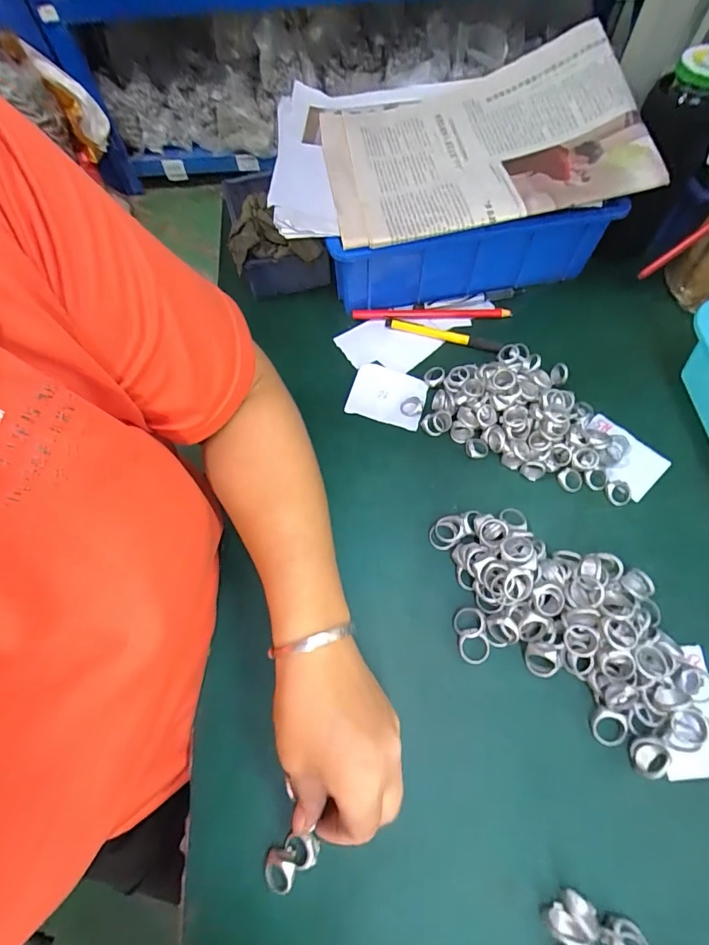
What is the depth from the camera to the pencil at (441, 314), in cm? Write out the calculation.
Opposite edges: (351, 314), (511, 313)
Real size across the view ≈ 17.2 cm
Size in the image = √((511 − 351)² + (314 − 313)²) = 160 px
Focal length ≈ 430 px
Depth = focal length × real size ÷ size in the image = 430 × 17.2 ÷ 160 = 46.2 cm
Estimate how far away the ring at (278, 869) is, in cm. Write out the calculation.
Opposite edges: (280, 850), (280, 895)
Real size across the view ≈ 2.8 cm
Size in the image = 895 − 850 = 45 px
Depth = focal length × real size ÷ size in the image = 430 × 2.8 ÷ 45 = 26.8 cm
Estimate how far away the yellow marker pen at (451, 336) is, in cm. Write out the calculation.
Opposite edges: (385, 321), (501, 348)
Real size across the view ≈ 12.4 cm
Size in the image = √((501 − 385)² + (348 − 321)²) = 119 px
Depth = focal length × real size ÷ size in the image = 430 × 12.4 ÷ 119 = 44.8 cm
